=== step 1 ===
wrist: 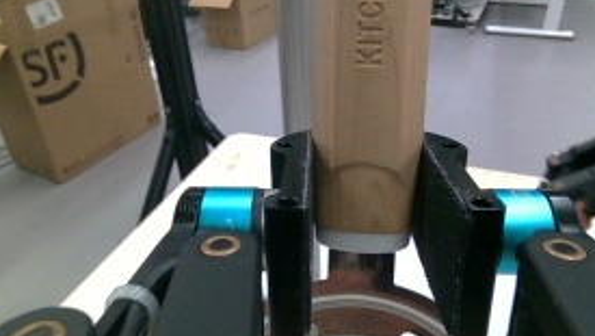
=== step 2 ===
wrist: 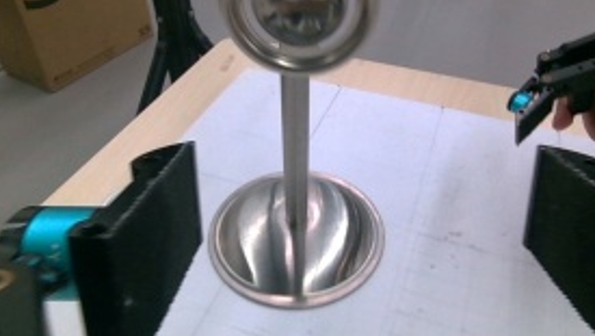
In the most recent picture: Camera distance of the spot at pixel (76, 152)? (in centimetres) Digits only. 145
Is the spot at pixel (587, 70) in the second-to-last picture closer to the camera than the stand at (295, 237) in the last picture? No.
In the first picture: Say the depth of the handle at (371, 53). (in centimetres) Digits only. 9
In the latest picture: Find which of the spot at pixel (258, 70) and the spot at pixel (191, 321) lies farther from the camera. spot at pixel (258, 70)
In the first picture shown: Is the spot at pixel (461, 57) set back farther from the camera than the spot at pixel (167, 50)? Yes.
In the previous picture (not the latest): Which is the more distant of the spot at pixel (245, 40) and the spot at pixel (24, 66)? spot at pixel (245, 40)
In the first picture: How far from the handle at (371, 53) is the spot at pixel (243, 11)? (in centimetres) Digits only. 281
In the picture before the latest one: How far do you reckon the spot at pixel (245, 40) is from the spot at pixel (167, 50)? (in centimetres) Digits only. 155
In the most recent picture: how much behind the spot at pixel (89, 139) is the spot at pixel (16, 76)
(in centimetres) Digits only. 26
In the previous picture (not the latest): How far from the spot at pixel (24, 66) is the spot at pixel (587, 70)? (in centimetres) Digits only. 257
